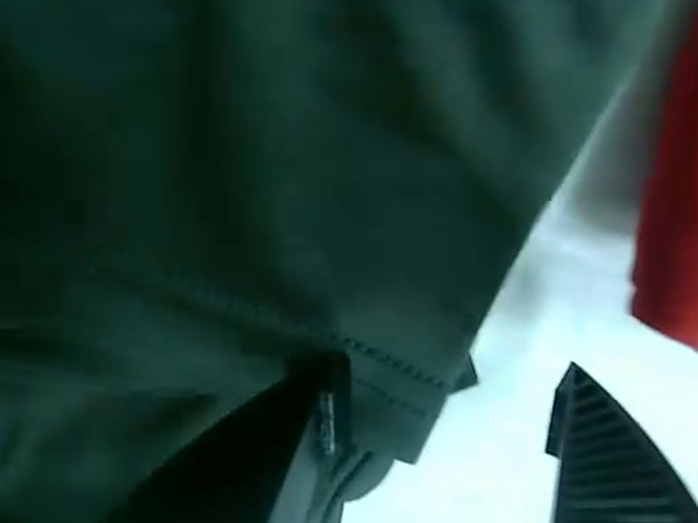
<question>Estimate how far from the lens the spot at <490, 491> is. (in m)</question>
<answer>0.150 metres from the camera.</answer>
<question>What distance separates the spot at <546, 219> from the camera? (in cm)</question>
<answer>I'd say 11.9 centimetres.</answer>
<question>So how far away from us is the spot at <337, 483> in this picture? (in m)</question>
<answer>Approximately 0.143 metres.</answer>
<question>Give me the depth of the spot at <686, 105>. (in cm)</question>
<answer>I'd estimate 10.1 centimetres.</answer>
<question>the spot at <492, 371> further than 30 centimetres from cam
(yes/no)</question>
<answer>no</answer>
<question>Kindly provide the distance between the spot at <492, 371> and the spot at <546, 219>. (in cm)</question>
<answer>Straight line: 3.6 centimetres.</answer>
